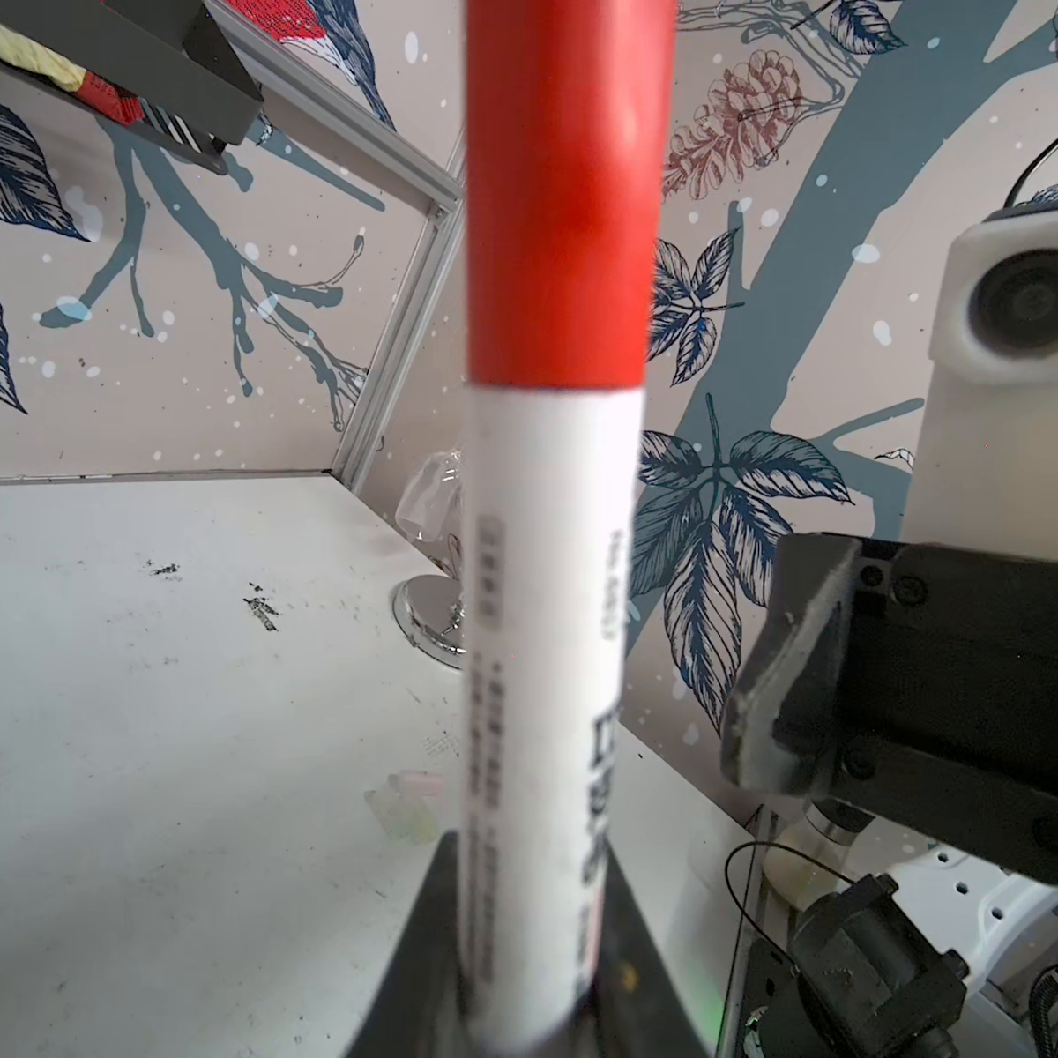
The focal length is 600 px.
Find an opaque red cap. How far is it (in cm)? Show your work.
Location: (566, 71)
Opposite edges: (468, 194), (660, 194)
Span in the image = 660 − 468 = 192 px
Real span ≈ 1.4 cm
Distance = focal length × real span / span in the image = 600 × 1.4 / 192 = 4.4 cm
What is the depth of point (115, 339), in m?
0.598
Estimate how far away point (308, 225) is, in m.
0.697
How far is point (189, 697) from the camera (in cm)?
44.1
